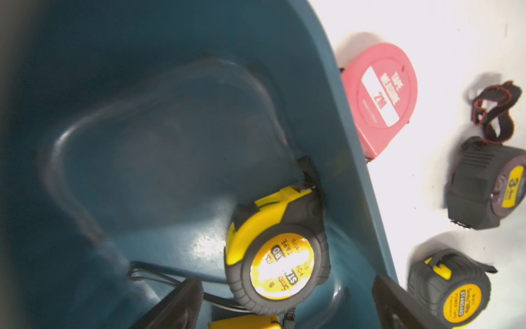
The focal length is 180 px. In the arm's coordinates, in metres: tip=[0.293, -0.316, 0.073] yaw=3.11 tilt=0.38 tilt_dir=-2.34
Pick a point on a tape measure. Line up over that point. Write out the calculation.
Tape measure: pixel (276, 248)
Spot straight below the gripper: (264, 250)
Offset right in the picture ≈ 0.008 m
Offset up in the picture ≈ 0.000 m
Picture right, in the arm's axes = (cos(yaw), sin(yaw)) = (cos(3.11), sin(3.11)) = (-1.000, 0.032)
Picture up, in the arm's axes = (-sin(yaw), cos(yaw)) = (-0.032, -1.000)
Move = offset right * picture right + offset up * picture up = 0.008 * (-1.000, 0.032) + 0.000 * (-0.032, -1.000) = (-0.008, 0.000) m
New position = tip + move = (0.293, -0.316) + (-0.008, 0.000) = (0.285, -0.316) m
Distance to move = sqrt((-0.008)^2 + 0.000^2) = 0.008 m
Lined up before the move (within 0.02 m)? 0.008 < 0.02, so yes
